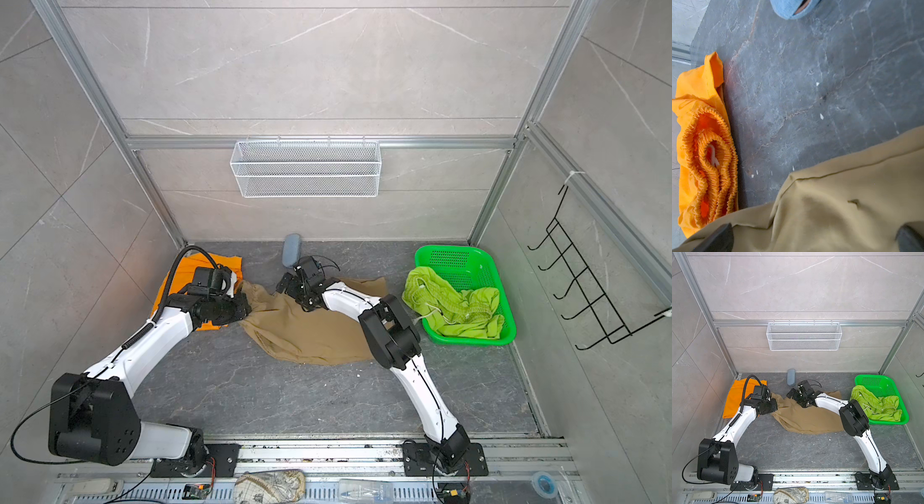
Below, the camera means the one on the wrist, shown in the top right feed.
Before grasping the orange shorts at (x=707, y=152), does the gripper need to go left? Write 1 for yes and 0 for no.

1

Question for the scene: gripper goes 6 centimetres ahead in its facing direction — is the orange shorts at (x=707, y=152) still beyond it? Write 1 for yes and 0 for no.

1

